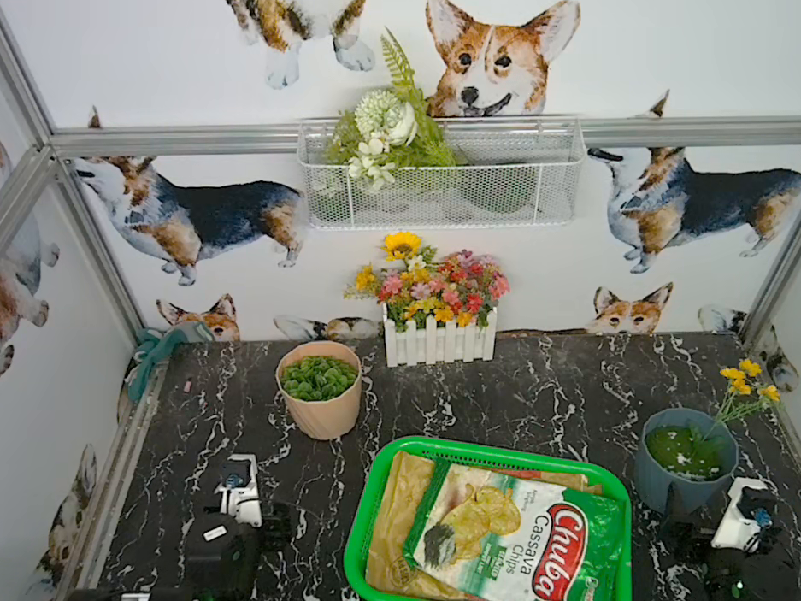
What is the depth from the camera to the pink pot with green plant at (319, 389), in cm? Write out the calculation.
Opposite edges: (319, 341), (319, 437)
Physical span ~ 16.3 cm
Span in pixels = 437 - 341 = 96 px
Focal length ~ 640 px
Depth = focal length * physical span / span in pixels = 640 * 16.3 / 96 = 108.7 cm
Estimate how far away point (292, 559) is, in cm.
95.3
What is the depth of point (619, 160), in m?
1.011
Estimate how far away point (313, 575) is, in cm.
93.6
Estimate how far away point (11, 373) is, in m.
0.855
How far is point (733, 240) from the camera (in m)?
1.119
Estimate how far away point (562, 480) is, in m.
0.927
